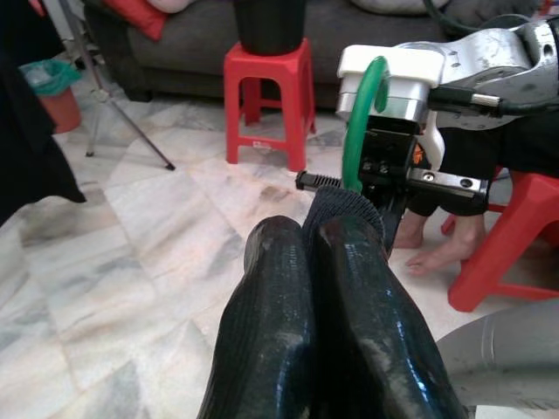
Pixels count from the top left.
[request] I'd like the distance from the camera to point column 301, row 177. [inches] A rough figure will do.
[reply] 12 inches
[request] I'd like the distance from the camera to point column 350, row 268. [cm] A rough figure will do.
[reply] 7 centimeters
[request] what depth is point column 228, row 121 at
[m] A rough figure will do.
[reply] 1.40 meters
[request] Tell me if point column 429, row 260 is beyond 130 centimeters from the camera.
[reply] no
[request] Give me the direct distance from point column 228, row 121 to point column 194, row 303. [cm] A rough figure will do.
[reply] 73 centimeters
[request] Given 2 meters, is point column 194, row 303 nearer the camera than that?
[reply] yes
